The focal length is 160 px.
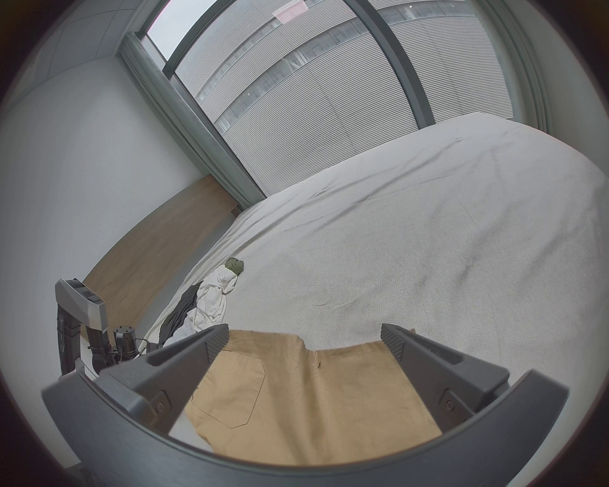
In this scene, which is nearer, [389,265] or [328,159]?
[389,265]

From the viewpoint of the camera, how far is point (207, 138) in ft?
3.397

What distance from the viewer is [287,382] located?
17.5cm

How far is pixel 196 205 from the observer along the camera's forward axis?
3.681 ft

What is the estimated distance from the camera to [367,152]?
823mm

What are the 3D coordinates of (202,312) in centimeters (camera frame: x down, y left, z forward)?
(21.1, 31.6, 43.9)

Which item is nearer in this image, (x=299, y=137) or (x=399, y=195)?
(x=399, y=195)

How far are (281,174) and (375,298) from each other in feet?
4.166

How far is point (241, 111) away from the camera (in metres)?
1.005

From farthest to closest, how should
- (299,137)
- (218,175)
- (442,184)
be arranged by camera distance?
(218,175)
(299,137)
(442,184)

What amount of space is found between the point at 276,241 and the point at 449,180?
54.8 cm

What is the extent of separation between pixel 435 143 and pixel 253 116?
1.191m

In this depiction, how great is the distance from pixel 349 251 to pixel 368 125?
40.58 inches

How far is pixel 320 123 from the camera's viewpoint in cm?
96.5

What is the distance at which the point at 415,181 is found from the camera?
37.5cm

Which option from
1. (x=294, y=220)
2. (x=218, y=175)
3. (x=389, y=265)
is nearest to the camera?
(x=389, y=265)

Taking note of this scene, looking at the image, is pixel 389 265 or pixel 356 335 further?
pixel 389 265

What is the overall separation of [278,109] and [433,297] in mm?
1331

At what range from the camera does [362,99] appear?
2.622 feet

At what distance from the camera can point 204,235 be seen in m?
1.114

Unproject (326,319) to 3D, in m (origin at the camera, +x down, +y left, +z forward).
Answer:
(0.122, -0.037, 0.250)

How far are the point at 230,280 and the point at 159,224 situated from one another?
32.19 inches

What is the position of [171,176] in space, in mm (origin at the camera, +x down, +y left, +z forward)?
(-547, 1069, 1044)
